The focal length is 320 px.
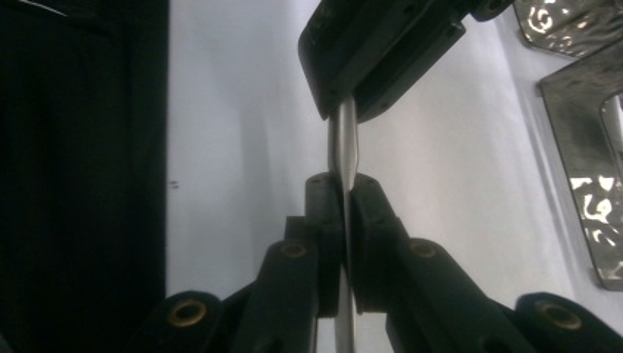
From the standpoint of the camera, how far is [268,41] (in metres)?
0.146

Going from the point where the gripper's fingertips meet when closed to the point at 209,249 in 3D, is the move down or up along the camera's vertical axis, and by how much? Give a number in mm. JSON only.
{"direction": "down", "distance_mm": 19}

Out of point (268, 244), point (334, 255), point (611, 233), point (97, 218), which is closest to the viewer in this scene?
point (334, 255)

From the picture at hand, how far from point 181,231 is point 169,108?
0.047 meters

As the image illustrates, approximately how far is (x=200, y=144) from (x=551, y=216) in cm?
21.4

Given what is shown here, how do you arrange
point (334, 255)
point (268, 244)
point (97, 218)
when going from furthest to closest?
point (268, 244) → point (97, 218) → point (334, 255)

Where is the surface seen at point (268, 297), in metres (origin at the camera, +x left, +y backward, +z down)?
(0.007, -0.055, 0.021)

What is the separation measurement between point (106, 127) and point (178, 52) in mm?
41

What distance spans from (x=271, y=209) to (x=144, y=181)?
0.046m

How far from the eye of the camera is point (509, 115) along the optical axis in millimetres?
212

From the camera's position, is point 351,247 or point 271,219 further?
point 271,219

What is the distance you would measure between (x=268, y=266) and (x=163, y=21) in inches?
4.55

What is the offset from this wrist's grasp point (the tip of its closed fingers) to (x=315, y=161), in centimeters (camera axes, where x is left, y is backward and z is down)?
(0.7, -2.8, -1.3)

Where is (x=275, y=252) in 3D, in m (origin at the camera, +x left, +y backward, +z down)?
(0.007, -0.067, 0.016)

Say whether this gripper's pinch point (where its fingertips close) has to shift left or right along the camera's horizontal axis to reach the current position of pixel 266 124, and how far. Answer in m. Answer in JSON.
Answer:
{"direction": "left", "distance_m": 0.028}

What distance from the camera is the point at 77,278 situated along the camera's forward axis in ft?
0.314

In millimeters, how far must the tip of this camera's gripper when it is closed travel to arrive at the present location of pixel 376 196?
28

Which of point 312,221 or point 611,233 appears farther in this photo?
point 611,233

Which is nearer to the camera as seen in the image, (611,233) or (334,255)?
(334,255)

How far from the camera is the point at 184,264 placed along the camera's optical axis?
0.354 ft

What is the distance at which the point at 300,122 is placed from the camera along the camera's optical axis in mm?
142

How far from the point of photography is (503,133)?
0.203 metres

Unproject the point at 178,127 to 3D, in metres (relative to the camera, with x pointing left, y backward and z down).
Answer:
(0.050, -0.119, -0.019)

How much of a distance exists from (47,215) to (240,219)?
0.193ft

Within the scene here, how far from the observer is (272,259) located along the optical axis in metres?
0.065

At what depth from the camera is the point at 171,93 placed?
0.122m

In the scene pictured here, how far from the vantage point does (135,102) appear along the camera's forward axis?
0.116m
